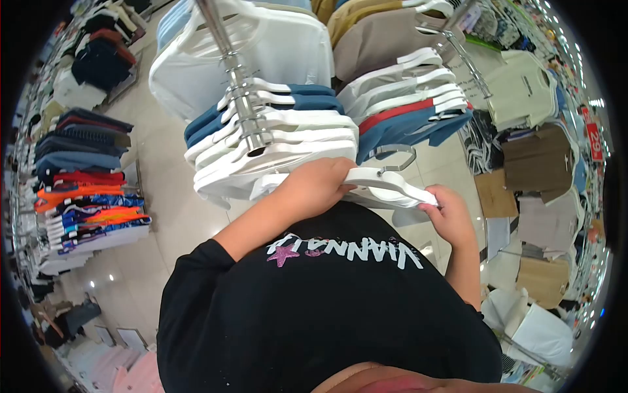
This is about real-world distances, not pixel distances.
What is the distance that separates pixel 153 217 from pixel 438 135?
2.30 meters

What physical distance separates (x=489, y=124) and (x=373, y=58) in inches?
73.45

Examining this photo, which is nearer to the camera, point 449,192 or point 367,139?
point 449,192

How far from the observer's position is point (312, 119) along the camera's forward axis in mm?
430

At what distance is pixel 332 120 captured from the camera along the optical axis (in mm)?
460

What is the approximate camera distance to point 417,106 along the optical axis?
1.502 feet

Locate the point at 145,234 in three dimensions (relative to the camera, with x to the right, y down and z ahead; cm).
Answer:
(-134.3, 26.2, 120.2)

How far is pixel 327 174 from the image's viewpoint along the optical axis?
1.001 feet

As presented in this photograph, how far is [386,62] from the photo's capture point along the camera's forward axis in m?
0.54

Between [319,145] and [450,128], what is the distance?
642mm

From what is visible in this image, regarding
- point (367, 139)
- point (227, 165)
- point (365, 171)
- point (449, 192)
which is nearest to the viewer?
point (365, 171)

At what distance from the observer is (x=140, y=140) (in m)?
1.51

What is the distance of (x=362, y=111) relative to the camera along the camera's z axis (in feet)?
1.85

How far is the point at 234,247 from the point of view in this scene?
31.0 cm

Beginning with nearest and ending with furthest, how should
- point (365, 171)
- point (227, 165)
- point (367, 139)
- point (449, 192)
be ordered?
1. point (365, 171)
2. point (449, 192)
3. point (227, 165)
4. point (367, 139)

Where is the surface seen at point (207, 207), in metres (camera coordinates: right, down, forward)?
(-0.862, 0.043, 1.519)

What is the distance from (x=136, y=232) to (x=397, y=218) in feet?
5.61

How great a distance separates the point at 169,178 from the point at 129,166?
0.62 m

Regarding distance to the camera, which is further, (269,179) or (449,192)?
(269,179)

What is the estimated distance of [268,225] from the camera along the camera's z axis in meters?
0.31

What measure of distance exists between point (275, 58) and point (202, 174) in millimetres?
356

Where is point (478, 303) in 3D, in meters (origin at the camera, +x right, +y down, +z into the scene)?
(0.344, 0.208, 0.267)
